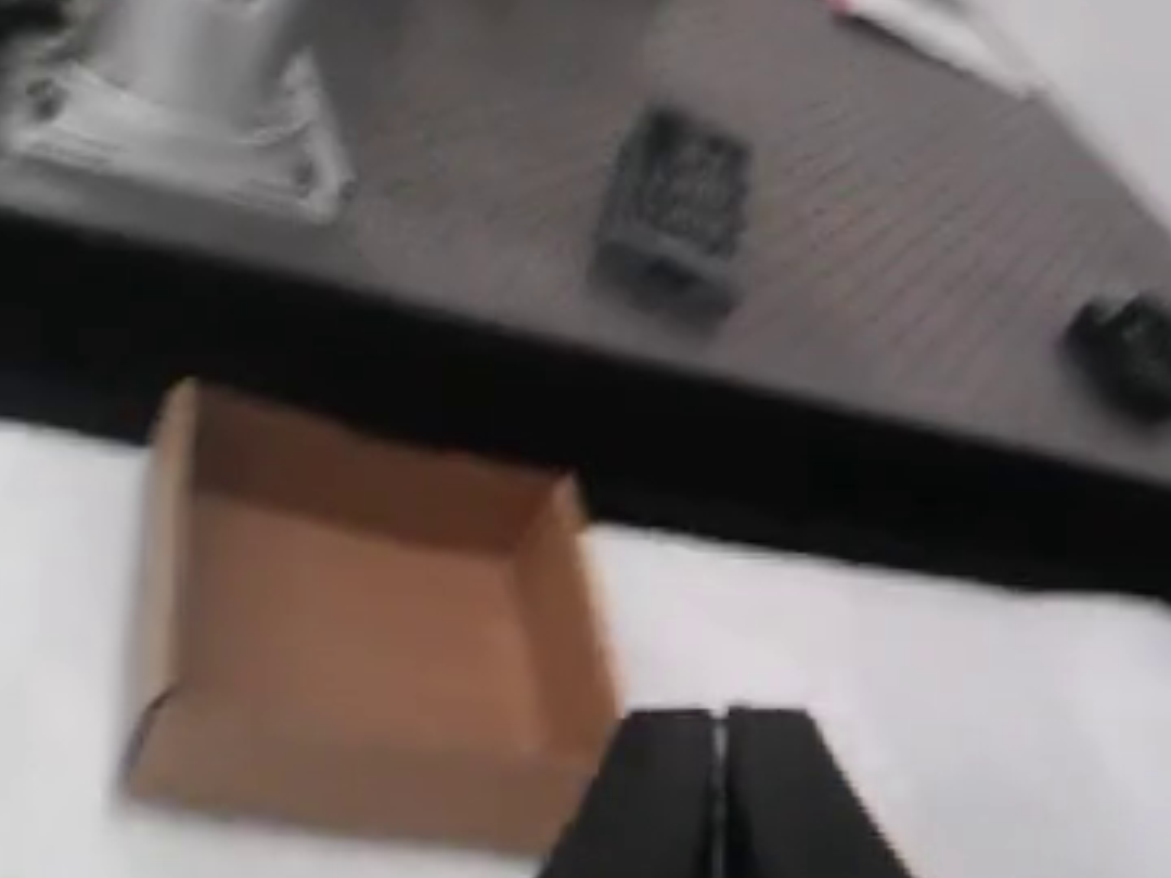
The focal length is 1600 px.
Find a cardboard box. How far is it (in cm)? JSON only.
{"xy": [372, 655], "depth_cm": 56.7}
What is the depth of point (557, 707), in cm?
57.3
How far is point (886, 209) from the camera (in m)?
1.009
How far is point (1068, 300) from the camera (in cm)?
103.4
